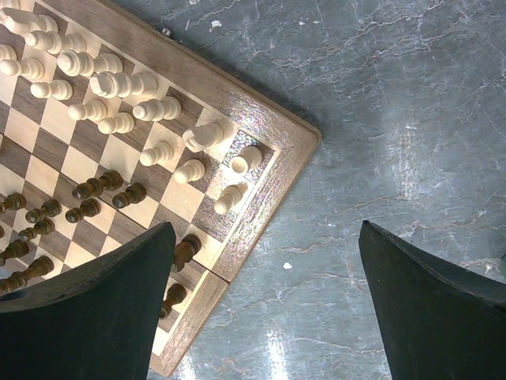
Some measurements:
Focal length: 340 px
**If the camera pans left, does the board seen at (56, 152) leave the frame later or earlier than whatever is at the centre right now?**
later

**Suppose the dark pawn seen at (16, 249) gets bumped rightward in the photo. Does that move it toward the centre?**
yes

**Suppose the dark pawn moved straight down the image without any sideways drift. Would it end up in the left half of the frame?**
yes

